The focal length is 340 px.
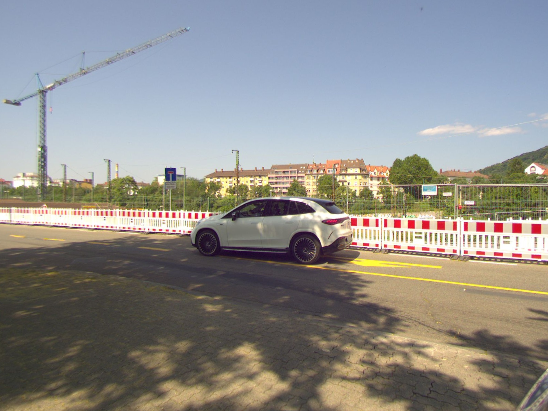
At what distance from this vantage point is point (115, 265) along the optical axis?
29.3ft

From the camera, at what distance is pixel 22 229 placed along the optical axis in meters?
19.2

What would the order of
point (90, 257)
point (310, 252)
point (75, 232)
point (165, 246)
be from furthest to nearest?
point (75, 232) → point (165, 246) → point (90, 257) → point (310, 252)

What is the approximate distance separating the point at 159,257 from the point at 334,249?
5.00m

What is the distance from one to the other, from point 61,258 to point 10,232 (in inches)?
424

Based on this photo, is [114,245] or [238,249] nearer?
[238,249]

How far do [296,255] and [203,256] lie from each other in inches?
109

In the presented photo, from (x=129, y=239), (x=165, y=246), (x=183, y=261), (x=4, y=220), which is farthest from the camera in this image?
(x=4, y=220)

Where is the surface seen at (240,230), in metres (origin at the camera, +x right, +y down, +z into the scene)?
(-0.90, 0.67, 9.48)

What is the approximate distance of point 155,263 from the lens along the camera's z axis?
9102mm

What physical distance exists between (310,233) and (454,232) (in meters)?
4.29

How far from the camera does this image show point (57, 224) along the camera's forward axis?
20134mm

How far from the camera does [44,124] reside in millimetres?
75812

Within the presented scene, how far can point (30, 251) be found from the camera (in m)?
11.2

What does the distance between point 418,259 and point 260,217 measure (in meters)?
4.41

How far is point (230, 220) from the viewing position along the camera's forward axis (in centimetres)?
967

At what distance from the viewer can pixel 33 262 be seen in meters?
9.42

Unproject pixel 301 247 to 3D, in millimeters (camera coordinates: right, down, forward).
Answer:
(726, 1026, 8704)

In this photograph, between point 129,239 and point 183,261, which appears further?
point 129,239

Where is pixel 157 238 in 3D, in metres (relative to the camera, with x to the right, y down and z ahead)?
(-4.77, 1.31, 14.10)

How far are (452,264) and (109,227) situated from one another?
15.7 metres

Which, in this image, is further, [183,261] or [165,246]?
[165,246]

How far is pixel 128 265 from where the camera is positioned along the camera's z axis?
8.93 metres
